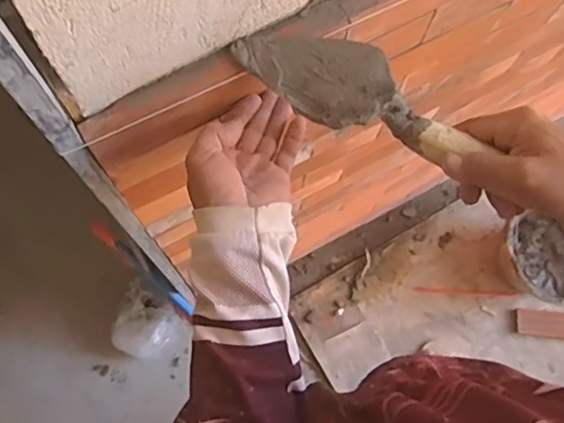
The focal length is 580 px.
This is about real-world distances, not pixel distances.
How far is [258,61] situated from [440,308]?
3.733 feet

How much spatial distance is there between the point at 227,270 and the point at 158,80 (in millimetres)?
162

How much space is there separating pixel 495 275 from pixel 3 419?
1279 millimetres

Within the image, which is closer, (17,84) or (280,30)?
(17,84)

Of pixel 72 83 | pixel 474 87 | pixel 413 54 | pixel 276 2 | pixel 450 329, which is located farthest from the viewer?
pixel 450 329

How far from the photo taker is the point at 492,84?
2.956 feet

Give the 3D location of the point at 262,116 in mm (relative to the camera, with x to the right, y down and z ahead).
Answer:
(-17, -84, 510)

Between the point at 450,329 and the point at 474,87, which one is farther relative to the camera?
the point at 450,329

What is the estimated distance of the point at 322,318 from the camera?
56.75 inches

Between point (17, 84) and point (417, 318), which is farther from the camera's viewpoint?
point (417, 318)

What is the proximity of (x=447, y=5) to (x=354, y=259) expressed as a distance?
3.246ft

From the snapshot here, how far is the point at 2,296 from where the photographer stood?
142.9 cm

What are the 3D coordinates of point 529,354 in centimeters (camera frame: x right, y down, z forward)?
(60.3, 34.9, 143.4)

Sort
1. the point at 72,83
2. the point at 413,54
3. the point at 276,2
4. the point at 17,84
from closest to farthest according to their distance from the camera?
the point at 17,84
the point at 72,83
the point at 276,2
the point at 413,54

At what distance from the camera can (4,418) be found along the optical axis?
1.42 meters

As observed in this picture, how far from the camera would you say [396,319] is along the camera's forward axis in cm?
144.5

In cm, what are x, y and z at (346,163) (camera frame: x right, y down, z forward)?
(10.3, -7.6, 92.4)

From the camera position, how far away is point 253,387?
1.345 ft

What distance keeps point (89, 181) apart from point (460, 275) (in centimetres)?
119.0

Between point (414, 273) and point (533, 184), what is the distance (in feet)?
3.59

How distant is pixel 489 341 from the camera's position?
4.736 feet

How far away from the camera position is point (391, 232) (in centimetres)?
153.3

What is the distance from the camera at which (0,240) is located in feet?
4.97
